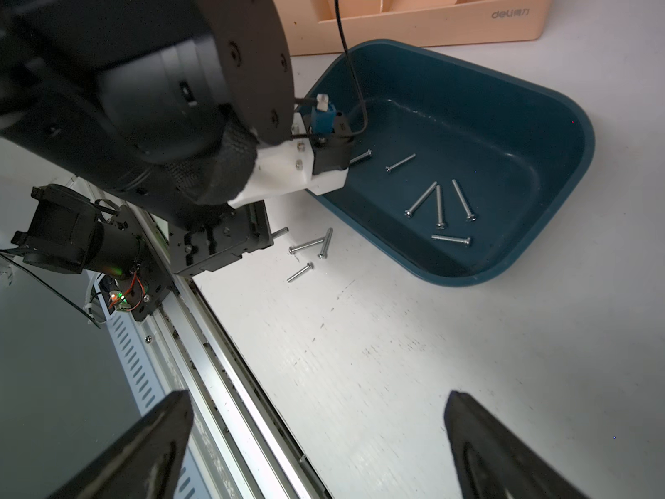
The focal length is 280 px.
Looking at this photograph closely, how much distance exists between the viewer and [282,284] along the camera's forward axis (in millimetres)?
319

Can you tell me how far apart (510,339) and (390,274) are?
108mm

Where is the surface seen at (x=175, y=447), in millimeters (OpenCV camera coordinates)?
(-46, 54, 79)

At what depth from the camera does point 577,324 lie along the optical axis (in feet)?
0.757

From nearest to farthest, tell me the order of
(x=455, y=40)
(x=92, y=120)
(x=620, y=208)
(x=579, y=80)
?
(x=92, y=120) < (x=620, y=208) < (x=579, y=80) < (x=455, y=40)

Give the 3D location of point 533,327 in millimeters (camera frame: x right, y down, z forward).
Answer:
(159, 58, 238)

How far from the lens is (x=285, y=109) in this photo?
11.9 centimetres

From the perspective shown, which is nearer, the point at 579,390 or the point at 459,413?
the point at 459,413

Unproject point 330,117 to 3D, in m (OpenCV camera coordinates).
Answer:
(-0.002, -0.085, 0.194)

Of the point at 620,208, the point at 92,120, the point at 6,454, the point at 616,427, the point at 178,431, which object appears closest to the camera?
the point at 178,431

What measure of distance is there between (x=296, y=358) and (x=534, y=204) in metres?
0.259

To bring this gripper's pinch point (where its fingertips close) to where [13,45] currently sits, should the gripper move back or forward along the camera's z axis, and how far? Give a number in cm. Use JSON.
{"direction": "back", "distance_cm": 1.9}

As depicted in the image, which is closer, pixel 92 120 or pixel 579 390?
pixel 92 120

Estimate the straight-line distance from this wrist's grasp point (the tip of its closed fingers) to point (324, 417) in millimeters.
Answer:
197

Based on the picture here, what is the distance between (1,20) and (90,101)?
0.026m

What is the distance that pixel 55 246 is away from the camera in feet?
0.947

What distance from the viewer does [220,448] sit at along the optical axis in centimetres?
28.5

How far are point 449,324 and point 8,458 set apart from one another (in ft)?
2.087

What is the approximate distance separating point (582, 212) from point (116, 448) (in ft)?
1.073

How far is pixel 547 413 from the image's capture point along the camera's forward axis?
22.1 cm

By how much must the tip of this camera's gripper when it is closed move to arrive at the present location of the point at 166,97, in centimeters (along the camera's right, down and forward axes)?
(-5.1, -10.0, -0.2)

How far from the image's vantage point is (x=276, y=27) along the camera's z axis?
111 mm

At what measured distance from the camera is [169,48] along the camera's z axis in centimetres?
8.7

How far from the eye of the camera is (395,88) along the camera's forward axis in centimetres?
32.7

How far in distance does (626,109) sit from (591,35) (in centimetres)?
8.5

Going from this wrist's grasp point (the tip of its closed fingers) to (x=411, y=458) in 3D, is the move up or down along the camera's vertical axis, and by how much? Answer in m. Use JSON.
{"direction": "down", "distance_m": 0.110}

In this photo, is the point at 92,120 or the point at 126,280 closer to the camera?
the point at 92,120
